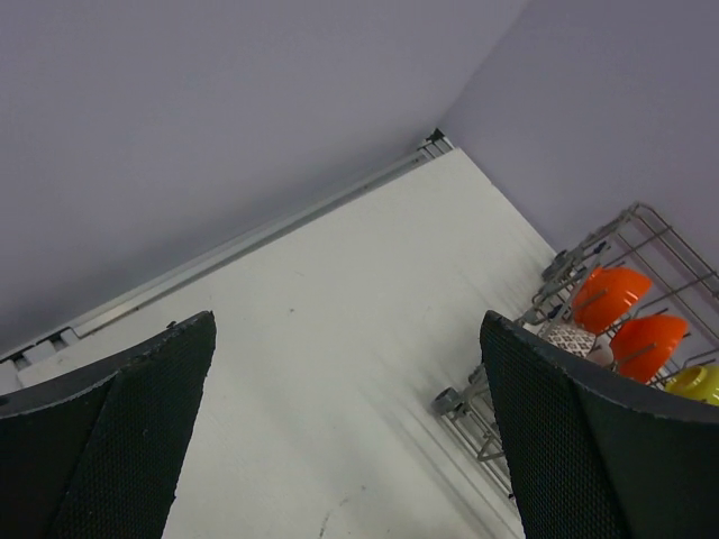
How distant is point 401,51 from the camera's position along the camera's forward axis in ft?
1.58

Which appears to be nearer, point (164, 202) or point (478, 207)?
point (164, 202)

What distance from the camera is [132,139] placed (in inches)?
12.20

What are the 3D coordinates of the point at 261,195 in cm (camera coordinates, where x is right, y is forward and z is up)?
(-12.4, 51.6, 9.1)

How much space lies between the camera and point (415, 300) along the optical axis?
0.56 m

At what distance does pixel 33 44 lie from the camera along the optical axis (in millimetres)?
212

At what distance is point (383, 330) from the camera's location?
518 millimetres

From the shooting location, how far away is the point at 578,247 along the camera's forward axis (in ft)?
2.23

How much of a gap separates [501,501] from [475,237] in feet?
1.21

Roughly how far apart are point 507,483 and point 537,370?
44.8 centimetres

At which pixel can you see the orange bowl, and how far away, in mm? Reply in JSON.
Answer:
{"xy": [607, 294], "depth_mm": 548}

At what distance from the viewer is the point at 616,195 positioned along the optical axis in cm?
66.0

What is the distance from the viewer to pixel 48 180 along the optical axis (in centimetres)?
28.6

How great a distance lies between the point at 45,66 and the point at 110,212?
149mm

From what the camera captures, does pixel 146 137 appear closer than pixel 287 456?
Yes

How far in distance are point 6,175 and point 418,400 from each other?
411 mm

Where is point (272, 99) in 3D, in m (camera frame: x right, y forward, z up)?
(-0.084, 0.389, 0.155)
